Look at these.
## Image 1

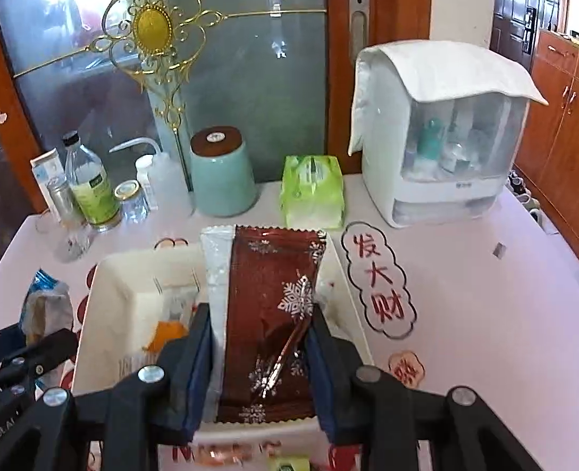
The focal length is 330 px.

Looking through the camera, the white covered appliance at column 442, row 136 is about 423 mm away.
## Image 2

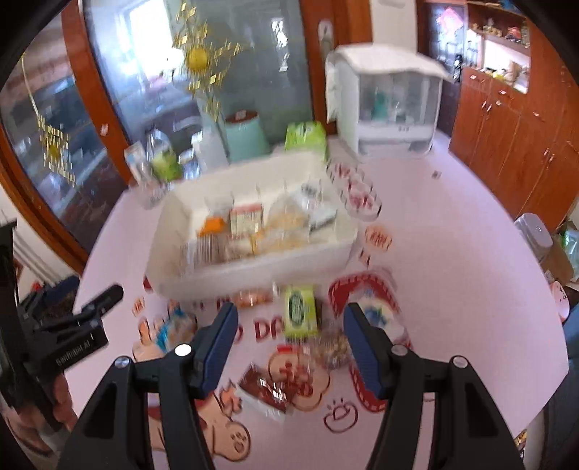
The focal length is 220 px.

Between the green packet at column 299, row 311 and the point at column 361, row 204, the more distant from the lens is the point at column 361, row 204.
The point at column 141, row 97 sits 410 mm from the camera.
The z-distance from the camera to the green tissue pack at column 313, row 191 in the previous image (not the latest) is 496 mm.
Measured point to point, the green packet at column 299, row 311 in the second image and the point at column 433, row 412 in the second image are 238 mm apart.
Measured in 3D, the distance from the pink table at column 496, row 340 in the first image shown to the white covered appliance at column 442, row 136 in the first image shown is 300 mm.
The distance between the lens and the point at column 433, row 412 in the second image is 184 mm.
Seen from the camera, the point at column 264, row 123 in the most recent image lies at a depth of 583 mm.
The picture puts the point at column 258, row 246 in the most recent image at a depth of 347 mm.
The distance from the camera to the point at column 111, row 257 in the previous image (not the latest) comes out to 384 mm.
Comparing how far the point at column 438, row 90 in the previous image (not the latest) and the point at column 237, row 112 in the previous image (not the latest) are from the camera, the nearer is the point at column 438, row 90 in the previous image (not the latest).
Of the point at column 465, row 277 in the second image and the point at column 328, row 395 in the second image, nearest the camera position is the point at column 328, row 395 in the second image.
